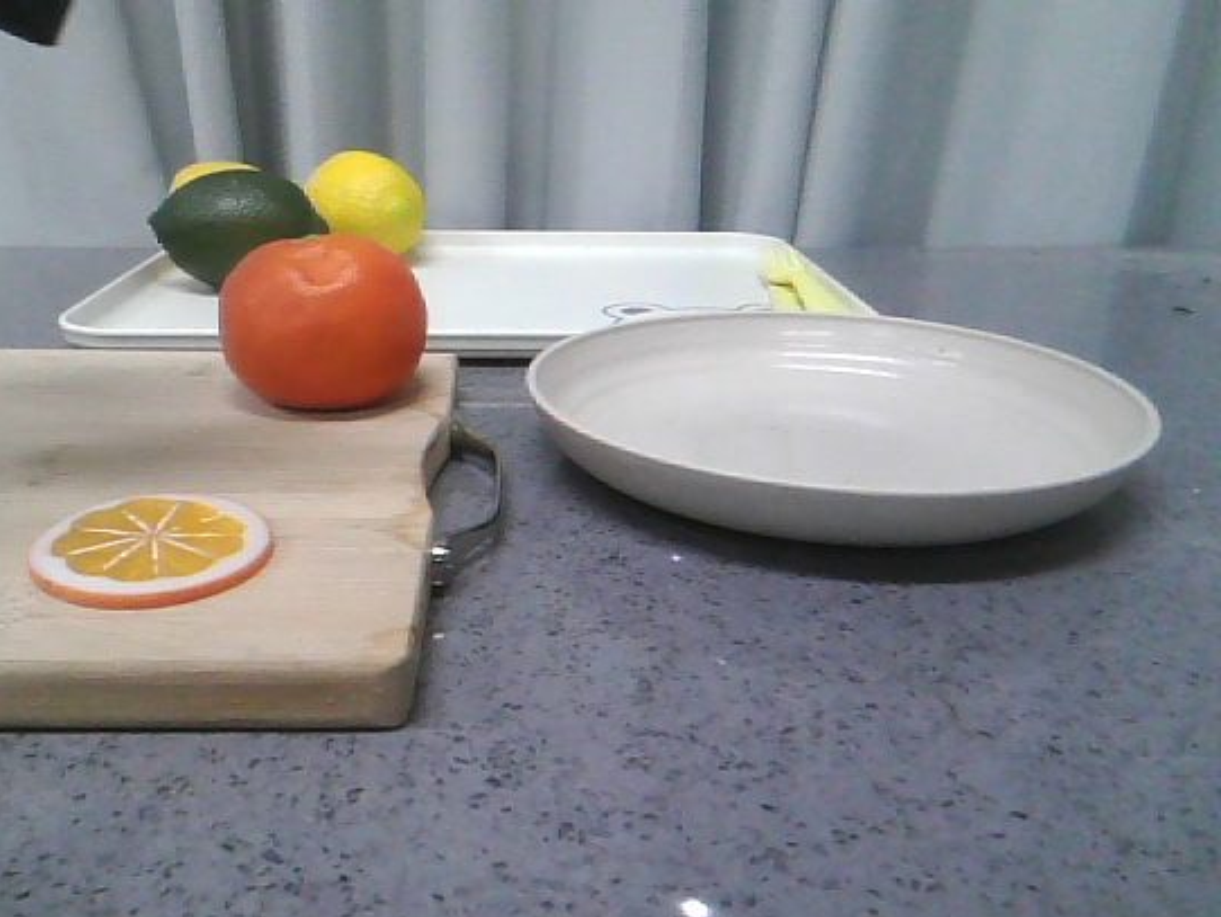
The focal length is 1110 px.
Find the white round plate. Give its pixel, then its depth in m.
(996, 429), 0.396 m
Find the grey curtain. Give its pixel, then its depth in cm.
(830, 122), 73.4 cm
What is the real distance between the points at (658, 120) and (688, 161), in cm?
3.5
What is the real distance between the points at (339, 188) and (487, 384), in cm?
22.9
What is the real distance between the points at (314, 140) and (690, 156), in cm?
25.3
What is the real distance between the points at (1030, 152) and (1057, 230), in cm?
5.8
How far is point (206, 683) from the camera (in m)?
0.231
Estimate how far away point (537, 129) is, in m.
0.805
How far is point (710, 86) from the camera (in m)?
0.769
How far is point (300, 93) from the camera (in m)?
0.735
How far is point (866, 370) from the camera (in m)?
0.446
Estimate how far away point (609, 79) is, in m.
0.733
